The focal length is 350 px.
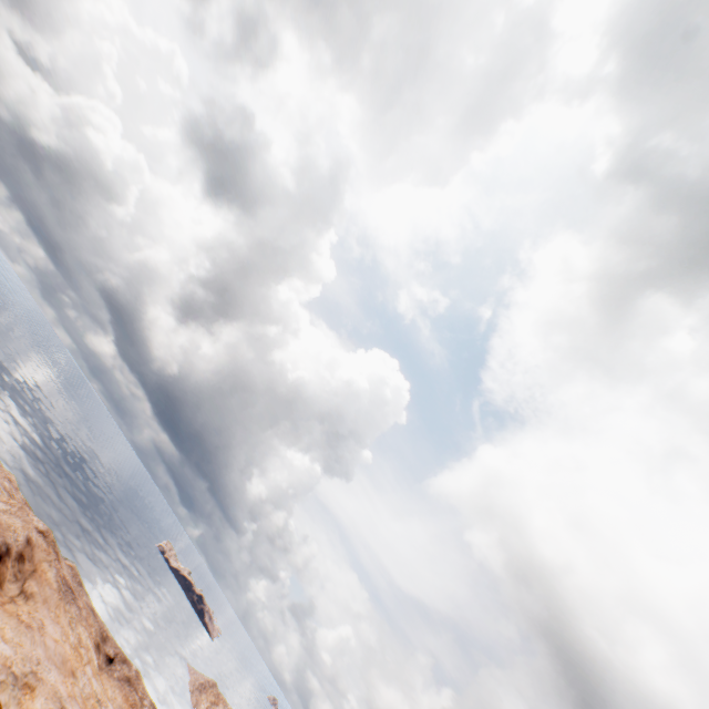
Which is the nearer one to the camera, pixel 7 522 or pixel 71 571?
pixel 7 522

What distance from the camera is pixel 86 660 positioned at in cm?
2848

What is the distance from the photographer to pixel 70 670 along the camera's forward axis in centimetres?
2519

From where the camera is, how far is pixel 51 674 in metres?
22.9

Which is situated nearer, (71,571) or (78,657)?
(78,657)

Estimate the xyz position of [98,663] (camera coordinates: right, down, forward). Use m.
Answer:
(-24.53, 29.51, 33.91)

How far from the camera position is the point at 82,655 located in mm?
28172

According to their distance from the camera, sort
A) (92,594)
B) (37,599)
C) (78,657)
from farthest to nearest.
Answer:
(92,594) → (78,657) → (37,599)

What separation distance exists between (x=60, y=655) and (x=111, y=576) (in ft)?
232

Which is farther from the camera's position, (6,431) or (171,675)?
(171,675)

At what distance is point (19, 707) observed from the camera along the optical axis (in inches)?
752

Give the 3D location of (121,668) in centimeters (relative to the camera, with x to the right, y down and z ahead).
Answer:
(-2473, 3331, 3759)

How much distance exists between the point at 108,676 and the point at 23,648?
65.4 ft

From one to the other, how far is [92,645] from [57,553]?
936cm

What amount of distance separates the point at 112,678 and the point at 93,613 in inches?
257

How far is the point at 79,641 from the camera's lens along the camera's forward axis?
28.6m

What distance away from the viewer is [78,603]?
31781mm

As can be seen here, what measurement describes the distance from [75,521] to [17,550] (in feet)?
233

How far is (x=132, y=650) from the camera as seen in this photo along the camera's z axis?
67312 millimetres

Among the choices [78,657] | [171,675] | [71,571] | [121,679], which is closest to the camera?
[78,657]

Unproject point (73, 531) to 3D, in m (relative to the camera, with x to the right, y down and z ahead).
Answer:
(-58.92, 37.07, 74.38)

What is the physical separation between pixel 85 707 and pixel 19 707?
8265 mm

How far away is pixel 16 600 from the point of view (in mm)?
23516
